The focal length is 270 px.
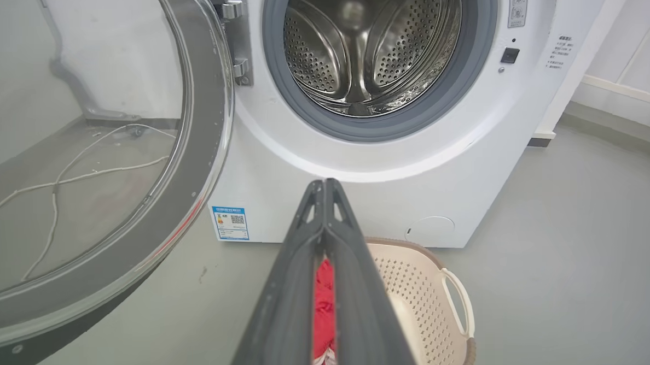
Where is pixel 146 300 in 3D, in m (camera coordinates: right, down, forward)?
(-0.369, 0.244, 0.562)

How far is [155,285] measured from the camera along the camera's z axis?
0.589m

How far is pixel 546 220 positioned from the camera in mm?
812

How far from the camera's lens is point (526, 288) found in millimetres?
628

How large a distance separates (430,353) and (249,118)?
1.677ft

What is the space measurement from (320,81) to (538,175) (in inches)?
35.50

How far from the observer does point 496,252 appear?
71.1 cm

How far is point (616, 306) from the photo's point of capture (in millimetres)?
594

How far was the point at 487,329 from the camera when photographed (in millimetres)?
552

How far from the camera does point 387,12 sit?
67.7cm

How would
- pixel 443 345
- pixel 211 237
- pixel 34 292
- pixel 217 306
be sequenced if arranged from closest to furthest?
pixel 34 292 < pixel 443 345 < pixel 217 306 < pixel 211 237

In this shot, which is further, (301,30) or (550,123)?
(550,123)

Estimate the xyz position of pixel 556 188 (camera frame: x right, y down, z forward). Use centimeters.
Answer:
(84.1, 2.2, 94.4)

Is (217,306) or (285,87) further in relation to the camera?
(217,306)

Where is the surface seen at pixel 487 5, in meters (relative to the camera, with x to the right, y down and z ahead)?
(0.228, -0.249, 0.355)

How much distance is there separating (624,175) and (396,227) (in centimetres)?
115.5

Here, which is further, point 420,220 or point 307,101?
point 420,220

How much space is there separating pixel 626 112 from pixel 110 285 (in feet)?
7.422

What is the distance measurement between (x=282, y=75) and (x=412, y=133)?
0.251 m

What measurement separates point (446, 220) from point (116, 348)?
0.697 meters

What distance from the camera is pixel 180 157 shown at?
31.6cm

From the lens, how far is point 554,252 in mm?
716

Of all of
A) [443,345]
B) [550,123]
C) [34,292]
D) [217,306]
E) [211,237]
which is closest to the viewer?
[34,292]
